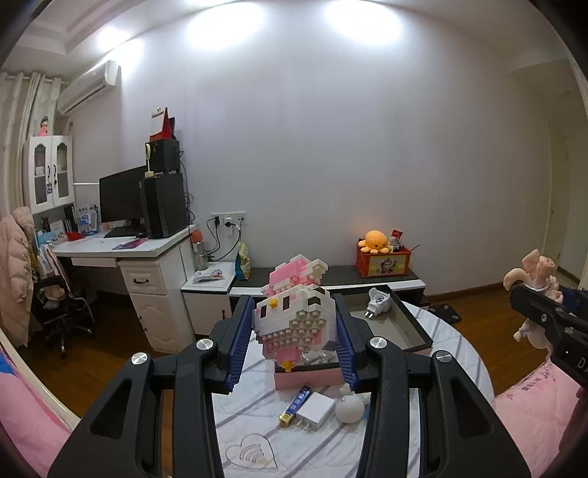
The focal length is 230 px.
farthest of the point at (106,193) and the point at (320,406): The point at (106,193)
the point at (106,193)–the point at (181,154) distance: 0.68 metres
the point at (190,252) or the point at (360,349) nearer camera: The point at (360,349)
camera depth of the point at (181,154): 1.34 metres
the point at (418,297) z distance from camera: 1.21 metres
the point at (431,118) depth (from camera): 1.22 metres
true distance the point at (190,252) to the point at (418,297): 1.48 metres
